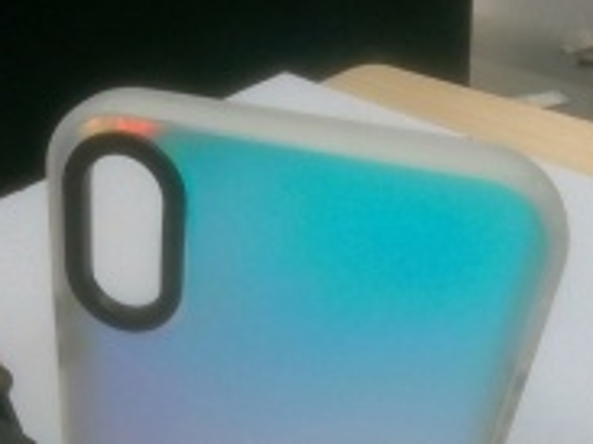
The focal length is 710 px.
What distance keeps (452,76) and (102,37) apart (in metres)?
0.76

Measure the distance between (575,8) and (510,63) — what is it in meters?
0.52

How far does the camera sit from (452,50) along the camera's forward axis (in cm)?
149.7

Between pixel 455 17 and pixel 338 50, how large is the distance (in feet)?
0.89

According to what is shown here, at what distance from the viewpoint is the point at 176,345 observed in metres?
0.09

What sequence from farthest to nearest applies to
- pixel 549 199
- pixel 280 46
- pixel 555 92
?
pixel 555 92 → pixel 280 46 → pixel 549 199

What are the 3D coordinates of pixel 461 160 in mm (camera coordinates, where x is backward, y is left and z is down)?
(-73, -16, -6)

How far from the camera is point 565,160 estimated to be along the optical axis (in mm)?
480

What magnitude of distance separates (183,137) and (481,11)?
2.74 m

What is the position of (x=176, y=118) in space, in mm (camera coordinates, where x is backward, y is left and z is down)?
(-76, 13, -11)

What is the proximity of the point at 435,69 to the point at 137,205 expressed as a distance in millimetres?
1535

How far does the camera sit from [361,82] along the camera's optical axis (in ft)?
2.04

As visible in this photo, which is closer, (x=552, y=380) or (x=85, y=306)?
(x=85, y=306)

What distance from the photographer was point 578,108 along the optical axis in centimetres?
189.6

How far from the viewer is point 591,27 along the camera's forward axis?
235.8cm

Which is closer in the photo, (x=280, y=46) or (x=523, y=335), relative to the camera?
(x=523, y=335)

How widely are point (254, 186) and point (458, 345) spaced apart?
0.03 m

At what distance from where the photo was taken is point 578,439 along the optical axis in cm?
27.6

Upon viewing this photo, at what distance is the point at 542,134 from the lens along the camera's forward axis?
514 millimetres

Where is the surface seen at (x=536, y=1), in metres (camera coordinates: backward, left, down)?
(-2.618, -0.859, -0.797)

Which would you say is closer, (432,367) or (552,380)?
(432,367)

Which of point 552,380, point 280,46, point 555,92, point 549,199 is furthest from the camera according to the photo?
point 555,92

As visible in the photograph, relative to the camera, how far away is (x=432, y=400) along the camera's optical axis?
85 mm
